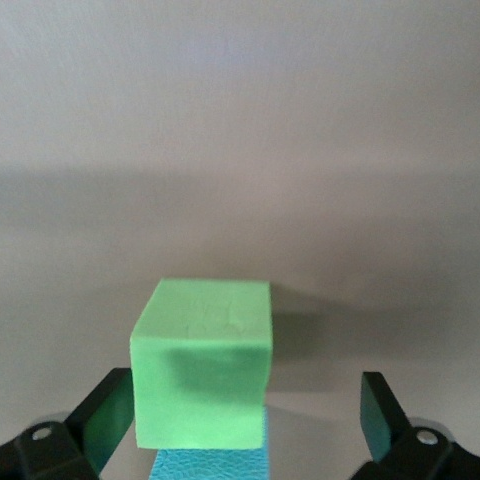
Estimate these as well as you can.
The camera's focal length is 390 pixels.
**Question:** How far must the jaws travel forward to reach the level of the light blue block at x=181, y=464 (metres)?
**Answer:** 0.019

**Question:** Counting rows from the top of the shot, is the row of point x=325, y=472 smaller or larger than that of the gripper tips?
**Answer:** larger

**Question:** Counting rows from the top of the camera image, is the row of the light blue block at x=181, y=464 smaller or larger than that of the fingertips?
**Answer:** larger

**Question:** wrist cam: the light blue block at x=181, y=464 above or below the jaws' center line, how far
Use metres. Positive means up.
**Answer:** -0.047

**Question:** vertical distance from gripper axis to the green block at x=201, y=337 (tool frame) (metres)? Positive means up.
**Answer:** 0.028

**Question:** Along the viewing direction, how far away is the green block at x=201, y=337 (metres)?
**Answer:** 0.148

